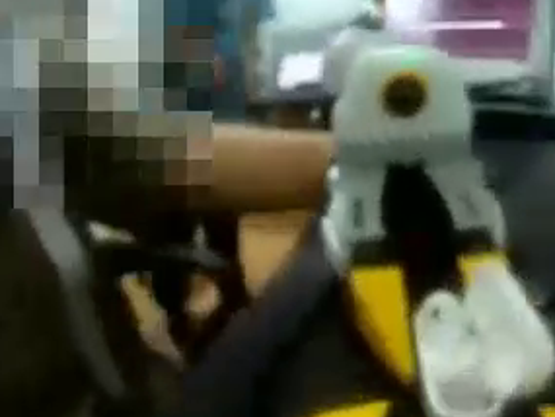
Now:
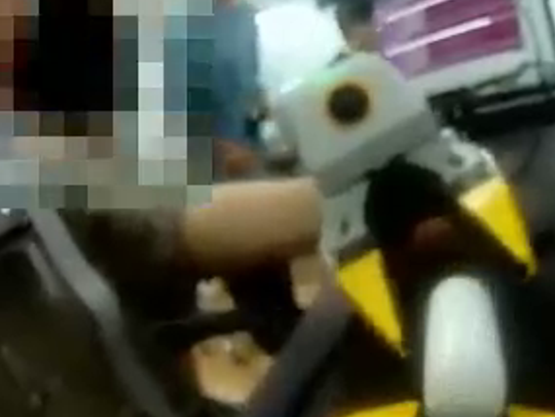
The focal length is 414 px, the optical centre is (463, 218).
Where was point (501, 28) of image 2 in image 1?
[511, 35]
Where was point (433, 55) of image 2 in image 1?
[439, 43]
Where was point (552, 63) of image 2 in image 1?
[546, 78]
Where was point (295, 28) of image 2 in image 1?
out of view
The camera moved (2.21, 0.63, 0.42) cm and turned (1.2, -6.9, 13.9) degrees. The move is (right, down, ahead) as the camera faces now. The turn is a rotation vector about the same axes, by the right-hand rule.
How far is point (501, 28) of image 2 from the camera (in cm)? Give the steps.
In image 1: (511, 35)
Lens distortion: too large to triangulate
Depth by eye ≈ 71.1 cm
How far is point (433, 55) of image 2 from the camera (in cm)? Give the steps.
In image 1: (439, 43)
Lens distortion: too large to triangulate
Depth by eye ≈ 80.8 cm
